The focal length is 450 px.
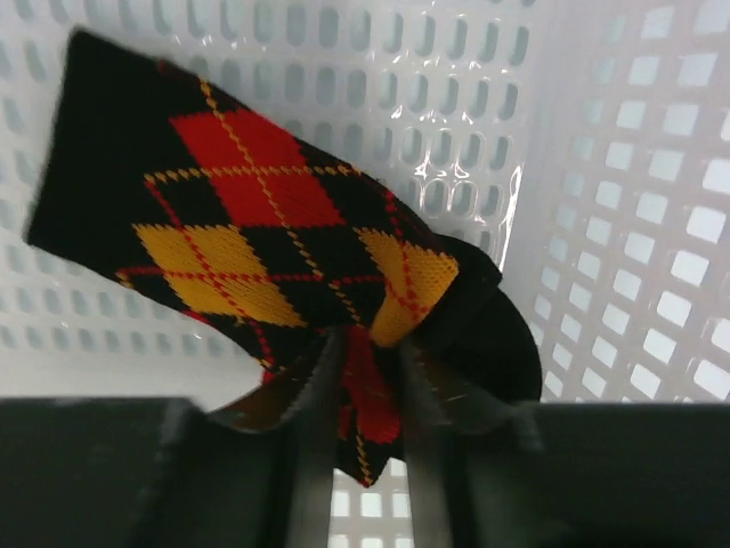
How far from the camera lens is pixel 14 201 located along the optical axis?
154 millimetres

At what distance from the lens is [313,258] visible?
156 millimetres

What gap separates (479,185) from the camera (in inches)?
6.44

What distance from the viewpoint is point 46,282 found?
0.542 feet

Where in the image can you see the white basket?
(639,170)

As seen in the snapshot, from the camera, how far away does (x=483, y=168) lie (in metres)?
0.161

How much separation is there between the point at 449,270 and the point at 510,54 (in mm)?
77

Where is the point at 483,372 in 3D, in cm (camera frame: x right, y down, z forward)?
(3.7, 2.8, 15.1)

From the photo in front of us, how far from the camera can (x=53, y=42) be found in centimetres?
13.7

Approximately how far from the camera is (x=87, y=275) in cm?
16.5

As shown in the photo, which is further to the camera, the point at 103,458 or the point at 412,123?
the point at 412,123

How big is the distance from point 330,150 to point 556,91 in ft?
0.255

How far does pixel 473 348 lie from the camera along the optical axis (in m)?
0.151

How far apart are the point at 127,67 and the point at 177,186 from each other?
0.039 metres

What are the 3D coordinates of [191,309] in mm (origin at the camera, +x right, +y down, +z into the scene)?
(-67, 7, 163)

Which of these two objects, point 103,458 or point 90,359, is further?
point 90,359

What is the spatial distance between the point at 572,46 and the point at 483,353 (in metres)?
0.102
